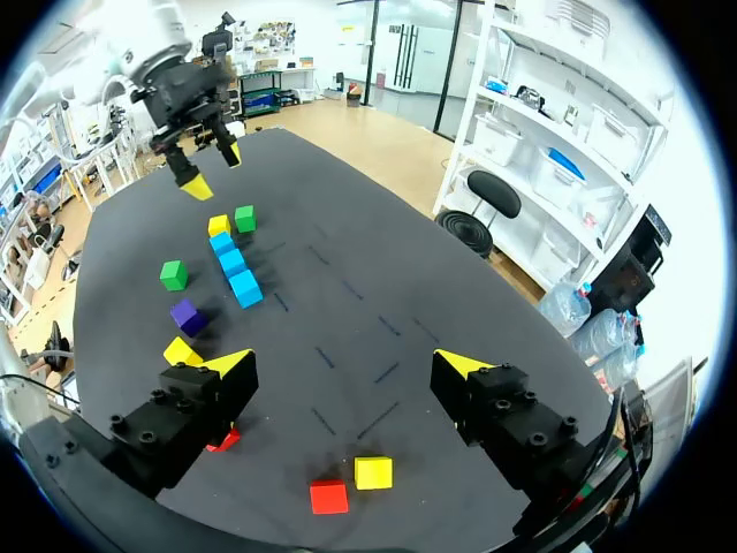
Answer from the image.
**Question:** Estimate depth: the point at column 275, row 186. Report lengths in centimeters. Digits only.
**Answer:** 45.7

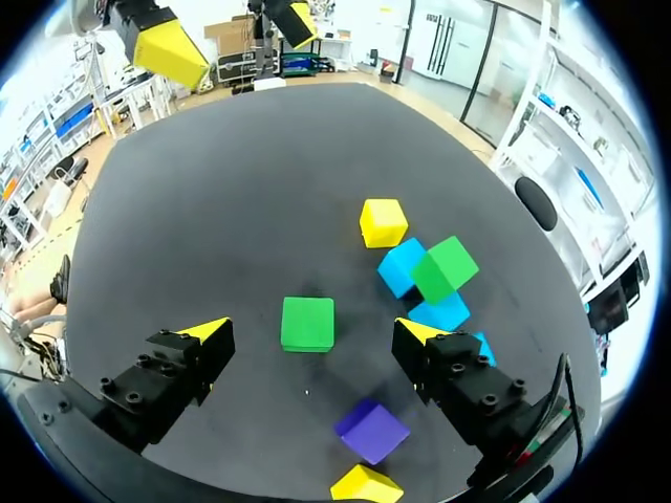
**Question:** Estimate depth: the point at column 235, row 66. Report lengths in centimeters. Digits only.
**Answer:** 214.2

